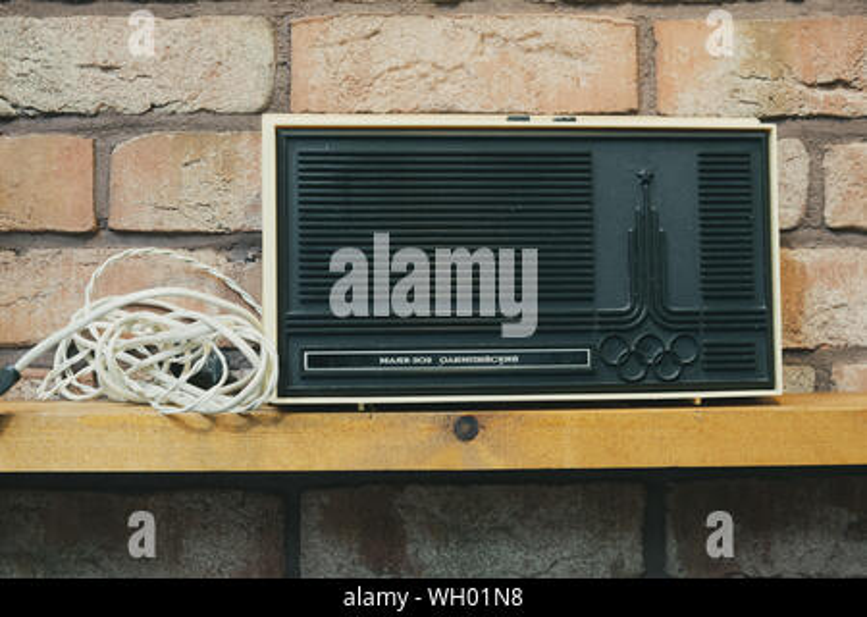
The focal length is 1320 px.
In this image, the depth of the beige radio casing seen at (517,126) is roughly 0.798 meters.
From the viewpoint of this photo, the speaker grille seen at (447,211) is 0.791 meters away.
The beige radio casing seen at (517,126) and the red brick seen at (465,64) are 0.154 meters apart.
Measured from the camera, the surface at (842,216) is 0.932 meters away.
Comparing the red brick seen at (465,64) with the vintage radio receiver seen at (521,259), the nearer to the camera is the vintage radio receiver.
